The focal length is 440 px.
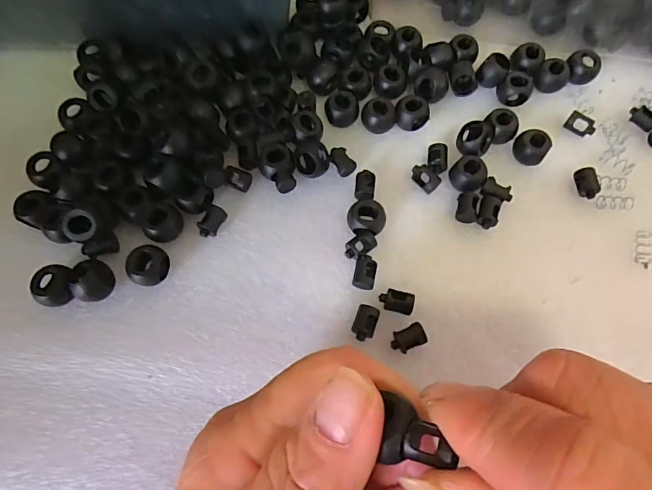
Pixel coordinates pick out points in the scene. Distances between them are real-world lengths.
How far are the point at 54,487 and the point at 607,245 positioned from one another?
0.254m

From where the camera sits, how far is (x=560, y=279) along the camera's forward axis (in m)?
0.197

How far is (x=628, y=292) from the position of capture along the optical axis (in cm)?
19.6

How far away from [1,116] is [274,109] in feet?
0.504

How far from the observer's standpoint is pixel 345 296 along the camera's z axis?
0.194 m

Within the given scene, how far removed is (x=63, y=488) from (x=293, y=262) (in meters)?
0.123

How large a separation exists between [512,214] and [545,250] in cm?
2.2

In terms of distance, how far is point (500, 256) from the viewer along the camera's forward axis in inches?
7.97

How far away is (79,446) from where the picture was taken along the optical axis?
0.168 meters

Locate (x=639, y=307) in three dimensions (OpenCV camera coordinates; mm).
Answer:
(139, 28, 193)

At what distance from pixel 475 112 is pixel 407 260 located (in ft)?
0.309

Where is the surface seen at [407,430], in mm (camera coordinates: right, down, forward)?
(20, 46, 108)

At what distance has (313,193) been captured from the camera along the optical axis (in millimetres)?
210

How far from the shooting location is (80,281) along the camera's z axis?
0.179 meters

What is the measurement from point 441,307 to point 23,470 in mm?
177

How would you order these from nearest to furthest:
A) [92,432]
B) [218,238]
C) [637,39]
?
[92,432]
[218,238]
[637,39]

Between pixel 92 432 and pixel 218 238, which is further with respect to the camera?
pixel 218 238

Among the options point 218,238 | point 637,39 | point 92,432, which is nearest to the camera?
point 92,432

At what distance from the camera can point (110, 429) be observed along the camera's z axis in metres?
0.172

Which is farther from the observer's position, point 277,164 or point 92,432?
point 277,164

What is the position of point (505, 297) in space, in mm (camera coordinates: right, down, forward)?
(80, 23, 195)

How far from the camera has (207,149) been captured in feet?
0.675
